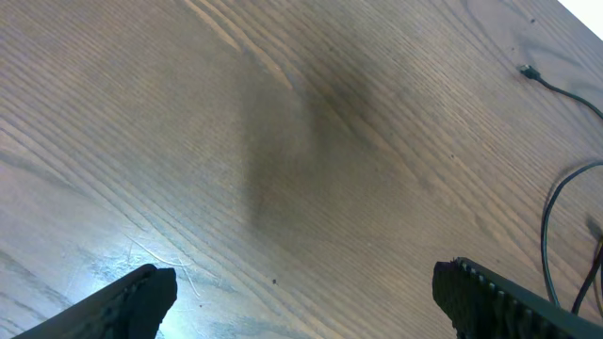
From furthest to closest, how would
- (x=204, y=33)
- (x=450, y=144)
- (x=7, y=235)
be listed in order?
(x=450, y=144) > (x=204, y=33) > (x=7, y=235)

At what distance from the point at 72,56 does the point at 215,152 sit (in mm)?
141

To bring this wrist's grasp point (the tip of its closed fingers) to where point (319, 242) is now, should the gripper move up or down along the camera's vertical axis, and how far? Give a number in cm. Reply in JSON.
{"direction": "down", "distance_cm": 3.3}

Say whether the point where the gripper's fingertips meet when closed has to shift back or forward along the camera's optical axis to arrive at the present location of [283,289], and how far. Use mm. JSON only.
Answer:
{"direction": "forward", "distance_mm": 175}

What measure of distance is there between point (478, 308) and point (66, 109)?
0.304m

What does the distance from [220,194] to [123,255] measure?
0.291 ft

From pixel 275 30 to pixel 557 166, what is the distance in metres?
0.372

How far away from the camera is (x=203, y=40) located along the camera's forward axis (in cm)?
28.3

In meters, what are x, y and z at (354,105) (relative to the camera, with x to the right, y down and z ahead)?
(0.052, -0.066, 0.314)

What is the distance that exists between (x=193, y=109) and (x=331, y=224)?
16.4 centimetres

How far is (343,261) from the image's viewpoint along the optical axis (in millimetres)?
288

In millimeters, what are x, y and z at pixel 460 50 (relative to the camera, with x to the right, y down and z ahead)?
(185, -142, 360)

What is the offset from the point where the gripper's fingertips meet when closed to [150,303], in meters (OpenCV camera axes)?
(-0.043, 0.004, -0.009)

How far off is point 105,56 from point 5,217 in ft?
0.480

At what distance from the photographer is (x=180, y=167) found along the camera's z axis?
0.862 feet

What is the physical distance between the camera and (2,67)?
240 mm

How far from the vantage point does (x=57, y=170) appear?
23.9 cm

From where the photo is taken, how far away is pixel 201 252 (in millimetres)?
258

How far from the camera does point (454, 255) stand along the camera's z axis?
0.318 meters

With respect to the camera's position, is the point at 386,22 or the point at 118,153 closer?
the point at 118,153

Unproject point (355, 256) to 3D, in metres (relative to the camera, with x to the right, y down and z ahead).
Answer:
(0.049, 0.082, 0.291)

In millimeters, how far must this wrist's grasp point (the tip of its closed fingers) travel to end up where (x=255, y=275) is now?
185

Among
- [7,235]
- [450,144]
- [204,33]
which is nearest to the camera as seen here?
[7,235]

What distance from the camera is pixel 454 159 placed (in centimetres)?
33.5

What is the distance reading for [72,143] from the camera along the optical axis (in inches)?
9.62

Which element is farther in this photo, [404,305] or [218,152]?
[404,305]

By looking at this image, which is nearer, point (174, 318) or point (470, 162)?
point (174, 318)
